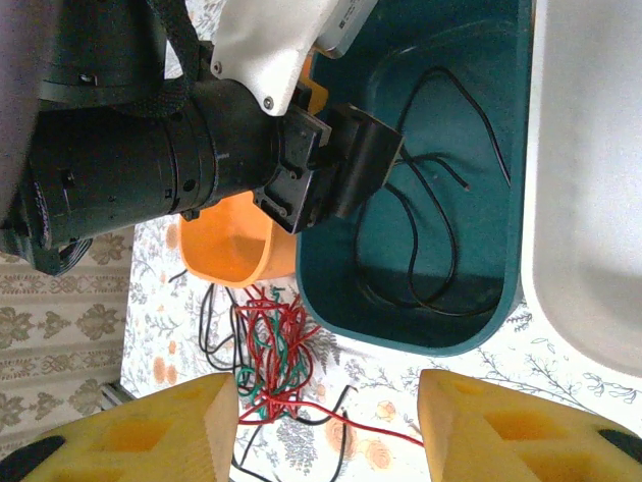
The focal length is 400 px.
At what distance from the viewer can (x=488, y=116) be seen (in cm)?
27.5

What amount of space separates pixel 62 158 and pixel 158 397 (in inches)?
3.58

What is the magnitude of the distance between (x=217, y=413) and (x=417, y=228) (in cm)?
25.4

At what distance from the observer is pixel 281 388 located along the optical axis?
0.337m

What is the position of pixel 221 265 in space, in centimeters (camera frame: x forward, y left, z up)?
(44.4, 11.1, -2.7)

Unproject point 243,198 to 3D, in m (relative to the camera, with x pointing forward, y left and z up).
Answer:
(0.469, 0.092, 0.050)

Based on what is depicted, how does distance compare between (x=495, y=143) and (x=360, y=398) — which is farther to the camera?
(x=360, y=398)

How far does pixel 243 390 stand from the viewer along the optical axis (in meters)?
0.444

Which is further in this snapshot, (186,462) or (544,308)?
(544,308)

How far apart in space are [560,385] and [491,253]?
0.091 m

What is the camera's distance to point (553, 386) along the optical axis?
0.242 metres

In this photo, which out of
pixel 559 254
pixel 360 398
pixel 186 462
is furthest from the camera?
pixel 360 398

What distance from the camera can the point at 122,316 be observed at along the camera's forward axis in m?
0.770

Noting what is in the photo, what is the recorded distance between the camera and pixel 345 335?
0.274 m

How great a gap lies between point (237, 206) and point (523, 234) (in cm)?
34.0

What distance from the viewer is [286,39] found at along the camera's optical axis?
167 mm

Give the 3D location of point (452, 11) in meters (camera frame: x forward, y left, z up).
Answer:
(0.284, -0.095, 0.166)

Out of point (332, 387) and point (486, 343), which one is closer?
point (486, 343)

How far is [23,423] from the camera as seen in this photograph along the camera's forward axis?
2.182 feet

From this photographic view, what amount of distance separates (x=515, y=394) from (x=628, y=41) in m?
0.250

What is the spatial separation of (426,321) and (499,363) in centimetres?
5.5

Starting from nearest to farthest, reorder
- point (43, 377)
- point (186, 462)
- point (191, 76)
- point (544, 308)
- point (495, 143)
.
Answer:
point (186, 462)
point (191, 76)
point (544, 308)
point (495, 143)
point (43, 377)

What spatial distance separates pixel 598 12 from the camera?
23.5cm
